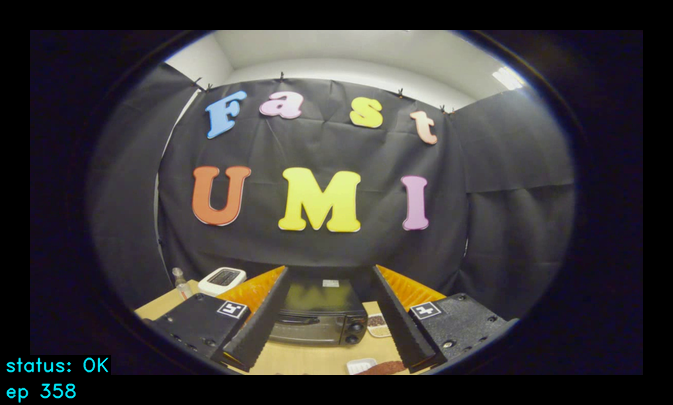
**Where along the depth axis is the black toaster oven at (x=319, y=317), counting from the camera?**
260 mm

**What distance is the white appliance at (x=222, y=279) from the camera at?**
390 mm

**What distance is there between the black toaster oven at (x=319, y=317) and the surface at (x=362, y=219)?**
505 mm

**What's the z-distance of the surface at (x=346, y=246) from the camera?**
673 mm

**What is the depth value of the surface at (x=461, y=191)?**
782 mm

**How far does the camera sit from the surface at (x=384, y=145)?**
773 mm

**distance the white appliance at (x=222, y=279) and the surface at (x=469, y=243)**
1238 mm

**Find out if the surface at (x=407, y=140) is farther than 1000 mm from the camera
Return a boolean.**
false

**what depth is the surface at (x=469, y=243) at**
719 mm

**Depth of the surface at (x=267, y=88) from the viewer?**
687 mm

